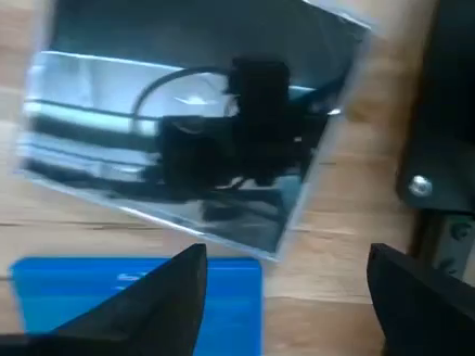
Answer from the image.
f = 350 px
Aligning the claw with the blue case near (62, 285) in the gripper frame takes 12.0 cm left and 6.1 cm down.
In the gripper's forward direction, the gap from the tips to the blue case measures 7.0 cm.
